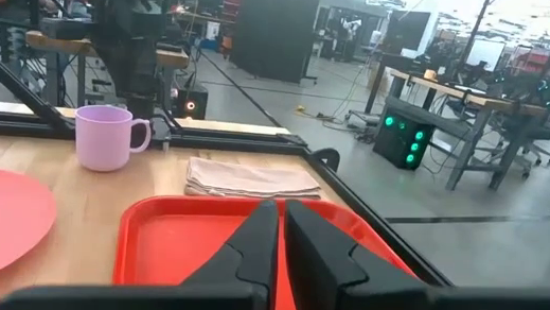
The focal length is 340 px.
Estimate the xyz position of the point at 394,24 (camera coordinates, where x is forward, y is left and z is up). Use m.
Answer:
(3.734, -1.254, 1.366)

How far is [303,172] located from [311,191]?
0.302ft

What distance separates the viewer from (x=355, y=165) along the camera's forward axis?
3.255m

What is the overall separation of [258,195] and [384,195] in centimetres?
239.8

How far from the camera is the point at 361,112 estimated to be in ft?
14.948

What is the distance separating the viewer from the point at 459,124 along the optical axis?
332.2 centimetres

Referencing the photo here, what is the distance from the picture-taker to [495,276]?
206.5cm

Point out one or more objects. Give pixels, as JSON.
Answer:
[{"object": "tray", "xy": [279, 210]}]

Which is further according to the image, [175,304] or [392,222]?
[392,222]

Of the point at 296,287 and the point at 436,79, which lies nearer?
the point at 296,287

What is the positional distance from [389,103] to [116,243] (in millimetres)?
3554

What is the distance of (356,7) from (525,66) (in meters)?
2.385

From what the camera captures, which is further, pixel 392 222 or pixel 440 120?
pixel 440 120

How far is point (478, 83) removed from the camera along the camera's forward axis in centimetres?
347.0

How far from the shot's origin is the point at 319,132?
3940 mm

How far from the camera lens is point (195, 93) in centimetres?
269.5

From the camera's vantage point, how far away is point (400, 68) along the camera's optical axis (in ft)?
11.883

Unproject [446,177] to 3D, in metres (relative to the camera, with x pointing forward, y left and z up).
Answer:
(3.405, -1.636, -0.219)
